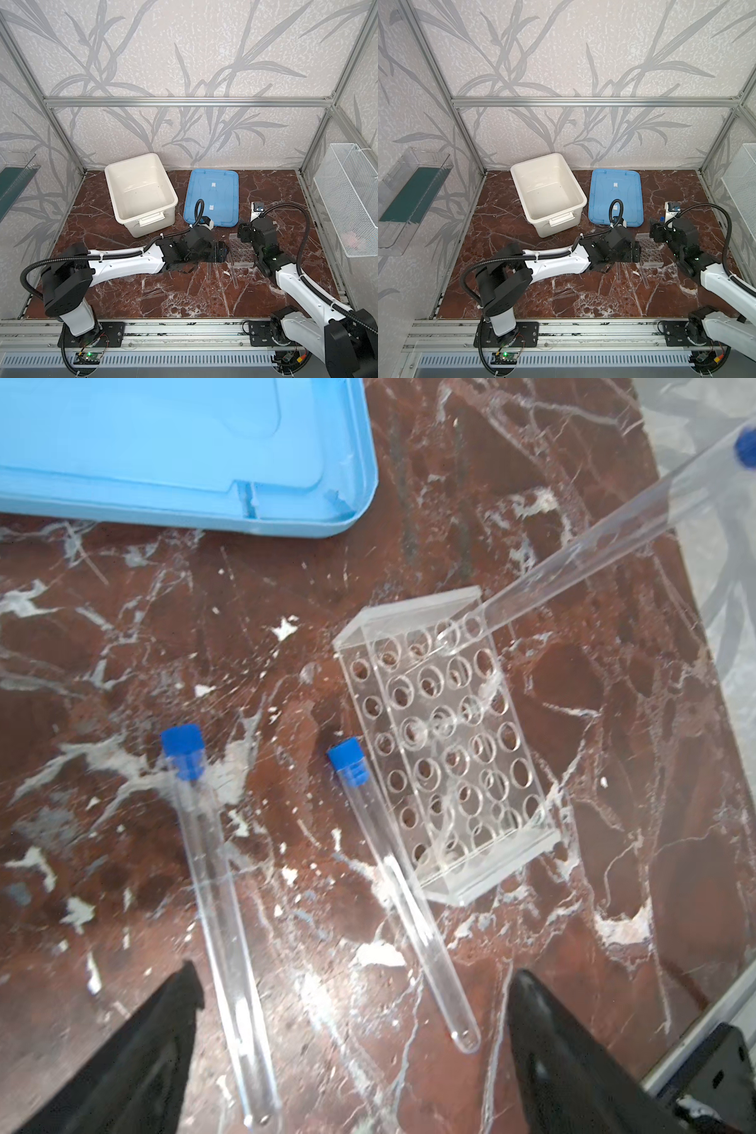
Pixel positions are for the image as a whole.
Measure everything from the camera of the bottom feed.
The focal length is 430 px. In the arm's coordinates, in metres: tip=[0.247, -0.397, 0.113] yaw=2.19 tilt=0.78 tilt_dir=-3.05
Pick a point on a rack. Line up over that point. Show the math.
Rack: at (448, 752)
Spot straight below the gripper: (240, 923)
Error right in the picture ≈ 0.112 m
Error up in the picture ≈ 0.079 m
Picture right, in the arm's axes = (cos(yaw), sin(yaw)) = (cos(2.19), sin(2.19)) = (-0.580, 0.814)
Picture up, in the arm's axes = (-sin(yaw), cos(yaw)) = (-0.814, -0.580)
Move = error right × picture right + error up × picture up = 0.112 × (-0.580, 0.814) + 0.079 × (-0.814, -0.580) = (-0.129, 0.045) m
New position = tip + move = (0.247, -0.397) + (-0.129, 0.045) = (0.118, -0.352) m
Distance to move = √((-0.129)² + 0.045²) = 0.137 m
Lined up to begin with (within 0.02 m)? 0.137 ≥ 0.02, so no
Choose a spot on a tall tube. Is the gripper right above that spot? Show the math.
Tall tube: at (600, 542)
Spot straight below the gripper: (240, 923)
Error right in the picture ≈ 0.102 m
Error up in the picture ≈ 0.135 m
Picture right, in the arm's axes = (cos(yaw), sin(yaw)) = (cos(2.19), sin(2.19)) = (-0.580, 0.814)
Picture up, in the arm's axes = (-sin(yaw), cos(yaw)) = (-0.814, -0.580)
Move = error right × picture right + error up × picture up = 0.102 × (-0.580, 0.814) + 0.135 × (-0.814, -0.580) = (-0.169, 0.005) m
New position = tip + move = (0.247, -0.397) + (-0.169, 0.005) = (0.078, -0.392) m
Distance to move = √((-0.169)² + 0.005²) = 0.169 m
Lined up (within 0.02 m)? 0.169 ≥ 0.02, so no
